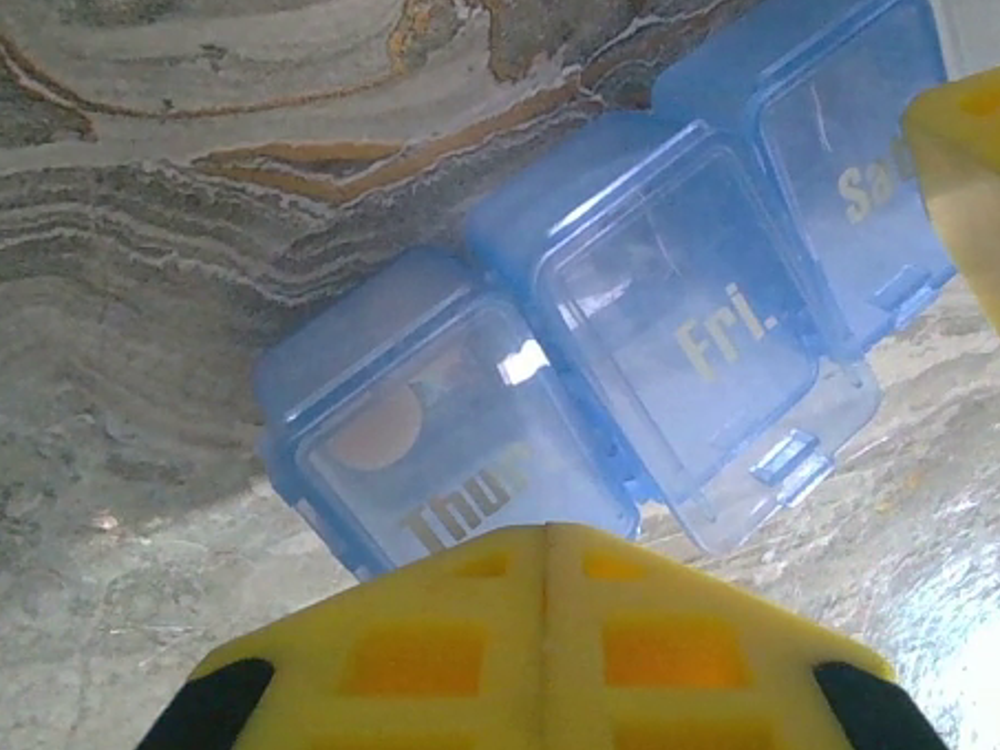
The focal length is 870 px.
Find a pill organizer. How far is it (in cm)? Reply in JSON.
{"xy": [811, 80], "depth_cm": 9.2}
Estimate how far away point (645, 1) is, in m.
0.106
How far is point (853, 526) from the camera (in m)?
0.153
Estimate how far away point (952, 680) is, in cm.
18.3
